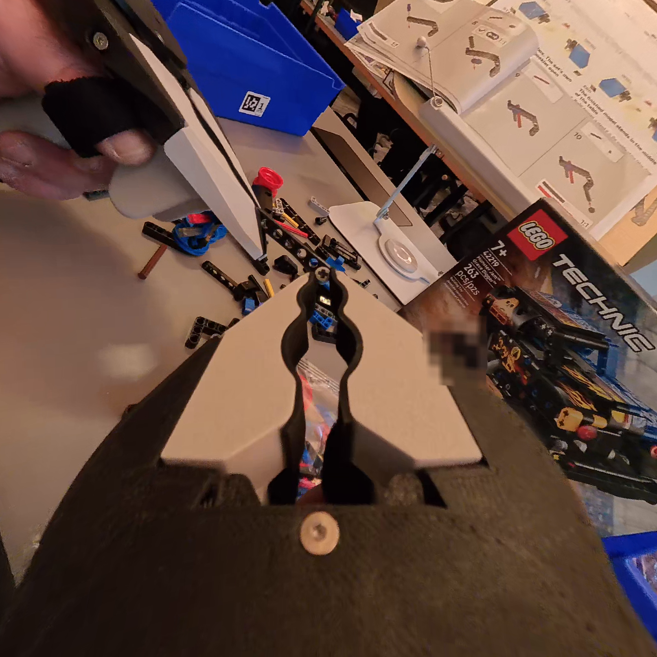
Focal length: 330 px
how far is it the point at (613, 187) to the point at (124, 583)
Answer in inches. Around 19.5 inches
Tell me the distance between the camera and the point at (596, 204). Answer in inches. Around 13.8 inches
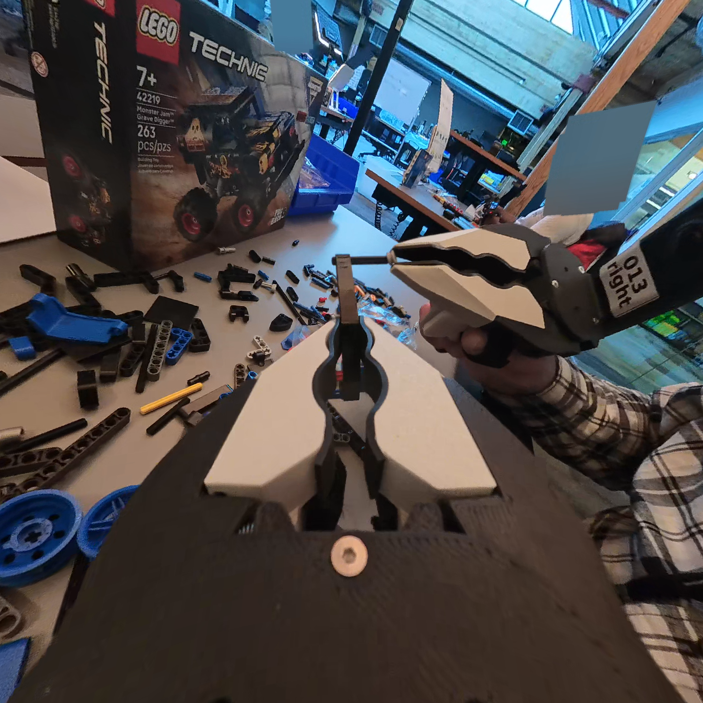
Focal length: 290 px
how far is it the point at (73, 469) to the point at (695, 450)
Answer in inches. Around 17.6 inches
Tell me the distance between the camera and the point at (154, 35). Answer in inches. Around 6.8 inches
